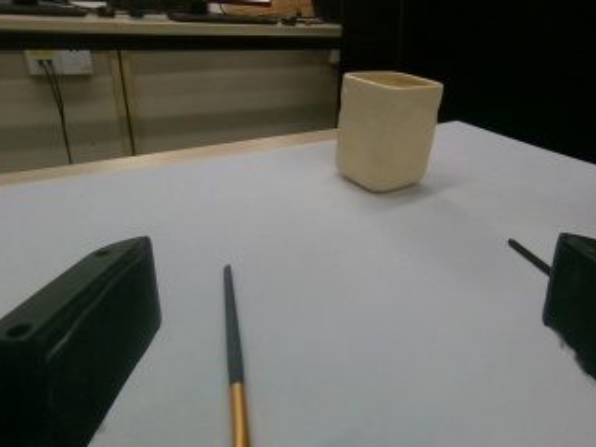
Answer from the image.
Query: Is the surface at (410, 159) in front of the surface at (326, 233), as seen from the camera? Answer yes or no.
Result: no
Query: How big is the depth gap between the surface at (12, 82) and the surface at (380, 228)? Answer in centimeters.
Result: The surface at (12, 82) is farther by 83.2cm.
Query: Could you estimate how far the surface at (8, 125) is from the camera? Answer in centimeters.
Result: The depth is 122.9cm.
